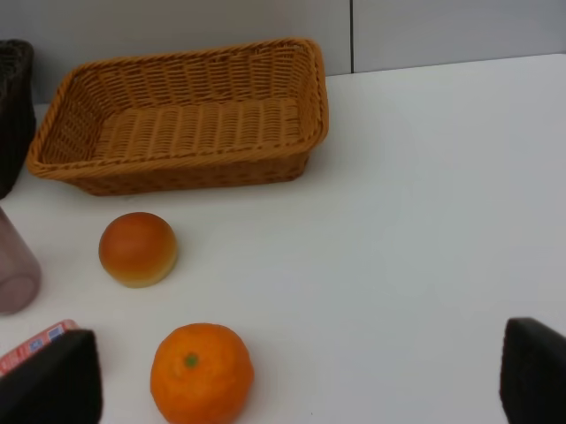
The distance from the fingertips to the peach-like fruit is 35.2 cm.
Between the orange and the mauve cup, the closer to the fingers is the orange.
